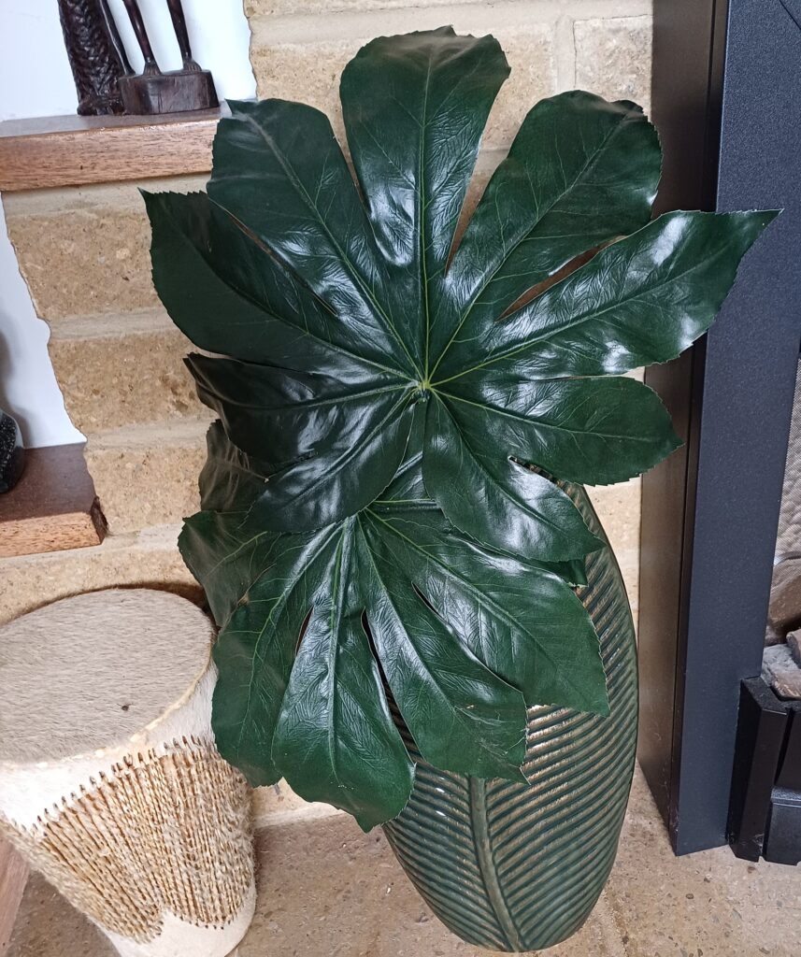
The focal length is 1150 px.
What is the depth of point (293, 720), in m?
0.789
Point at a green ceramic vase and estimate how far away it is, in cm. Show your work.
Pixel: (545, 821)
Edge pixels: (468, 939), (613, 556)
Apparent size = sqrt((613 - 468)^2 + (939 - 556)^2) = 410 px
True size ≈ 32.0 cm
Distance from the camera = focal length * true size / apparent size = 1150 * 32.0 / 410 = 89.8 cm
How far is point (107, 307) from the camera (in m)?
0.928
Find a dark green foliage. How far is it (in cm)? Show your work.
Pixel: (421, 407)
Edge pixels: (347, 808), (484, 39)
Apparent size = sqrt((484 - 347)^2 + (808 - 39)^2) = 781 px
True size ≈ 50.9 cm
Distance from the camera = focal length * true size / apparent size = 1150 * 50.9 / 781 = 74.9 cm
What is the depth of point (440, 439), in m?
0.749
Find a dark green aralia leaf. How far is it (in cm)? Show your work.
Pixel: (344, 625)
Edge pixels: (183, 553), (602, 693)
Apparent size = sqrt((602 - 183)^2 + (693 - 553)^2) = 442 px
True size ≈ 30.2 cm
Distance from the camera = focal length * true size / apparent size = 1150 * 30.2 / 442 = 78.6 cm
